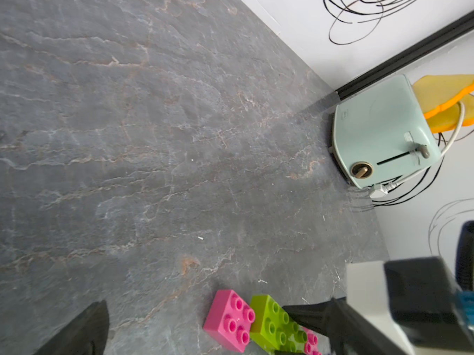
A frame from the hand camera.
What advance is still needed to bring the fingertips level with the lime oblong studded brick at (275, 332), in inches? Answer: 2.4
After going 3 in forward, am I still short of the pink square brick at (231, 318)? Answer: no
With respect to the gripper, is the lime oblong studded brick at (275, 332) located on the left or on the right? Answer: right
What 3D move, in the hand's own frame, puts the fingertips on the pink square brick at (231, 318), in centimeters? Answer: right by 1.2, then down by 8.9, then forward by 5.8
